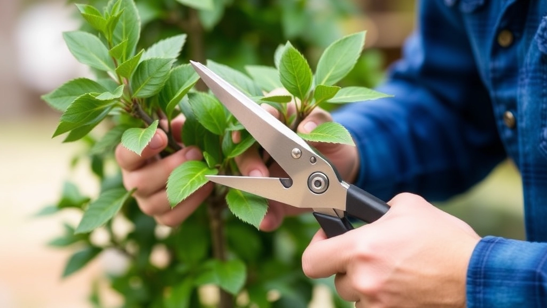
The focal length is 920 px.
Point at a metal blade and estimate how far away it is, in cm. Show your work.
Position in the image: (259, 123)
Edges: (190, 61), (305, 167)
Size in the image = sqrt((305 - 190)^2 + (167 - 61)^2) = 156 px
True size ≈ 12.6 cm
Depth = focal length * true size / size in the image = 920 * 12.6 / 156 = 74.3 cm
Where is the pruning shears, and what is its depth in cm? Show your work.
Position in the image: (295, 163)
Edges: (190, 61), (369, 222)
Size in the image = sqrt((369 - 190)^2 + (222 - 61)^2) = 241 px
True size ≈ 19.5 cm
Depth = focal length * true size / size in the image = 920 * 19.5 / 241 = 74.4 cm
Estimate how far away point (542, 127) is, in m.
0.833
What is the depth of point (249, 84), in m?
0.802
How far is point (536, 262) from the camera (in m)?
0.708
